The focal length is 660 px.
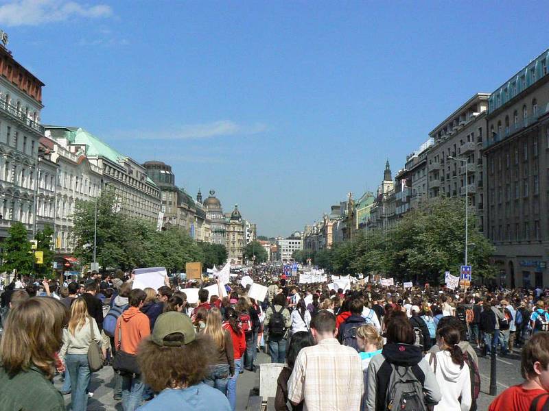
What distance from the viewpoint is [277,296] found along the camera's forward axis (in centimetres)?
1433

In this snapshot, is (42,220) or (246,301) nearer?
(246,301)

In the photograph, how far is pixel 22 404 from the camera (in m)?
3.14

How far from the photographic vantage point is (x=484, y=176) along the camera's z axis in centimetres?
6450

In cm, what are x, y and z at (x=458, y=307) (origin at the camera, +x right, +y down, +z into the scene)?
(583, 323, 2089)

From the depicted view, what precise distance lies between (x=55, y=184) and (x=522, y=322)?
5386 cm

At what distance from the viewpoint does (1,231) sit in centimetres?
4928

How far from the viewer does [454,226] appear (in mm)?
51906

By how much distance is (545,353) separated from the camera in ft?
12.7

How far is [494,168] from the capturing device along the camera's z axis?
6125 centimetres

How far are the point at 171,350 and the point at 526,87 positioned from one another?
55.4 metres

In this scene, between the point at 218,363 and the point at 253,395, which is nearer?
the point at 218,363

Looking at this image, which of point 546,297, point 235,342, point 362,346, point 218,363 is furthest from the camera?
point 546,297

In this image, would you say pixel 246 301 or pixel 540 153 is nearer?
pixel 246 301

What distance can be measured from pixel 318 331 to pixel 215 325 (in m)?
2.75

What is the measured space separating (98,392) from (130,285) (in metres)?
1.98

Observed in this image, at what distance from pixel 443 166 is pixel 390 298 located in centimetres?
6174

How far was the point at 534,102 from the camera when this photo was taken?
170ft

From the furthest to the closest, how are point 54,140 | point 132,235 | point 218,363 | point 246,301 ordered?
point 54,140
point 132,235
point 246,301
point 218,363

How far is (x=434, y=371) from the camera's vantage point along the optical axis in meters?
6.38

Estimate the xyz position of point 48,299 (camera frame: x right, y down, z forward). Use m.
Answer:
(-1.24, 0.51, 3.62)

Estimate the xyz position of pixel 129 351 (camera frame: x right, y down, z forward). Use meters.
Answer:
(-1.90, 1.92, 8.66)

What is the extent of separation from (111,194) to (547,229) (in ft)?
119
